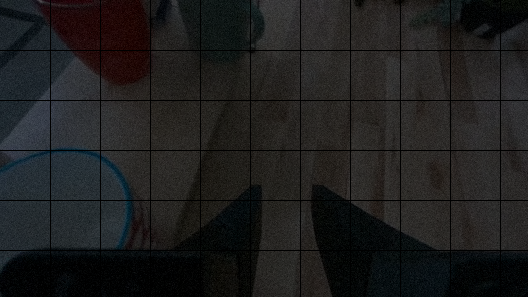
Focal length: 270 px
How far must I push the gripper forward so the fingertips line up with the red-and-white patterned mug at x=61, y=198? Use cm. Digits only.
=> 2.7
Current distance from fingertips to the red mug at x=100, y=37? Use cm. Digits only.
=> 24.9
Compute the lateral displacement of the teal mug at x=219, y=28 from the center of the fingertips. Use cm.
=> 6.2 to the left
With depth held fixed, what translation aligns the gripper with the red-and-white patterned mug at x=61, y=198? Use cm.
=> 11.9 to the left, 1.7 down
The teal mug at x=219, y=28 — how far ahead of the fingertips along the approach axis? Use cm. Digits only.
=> 21.8
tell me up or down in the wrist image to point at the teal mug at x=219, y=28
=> up
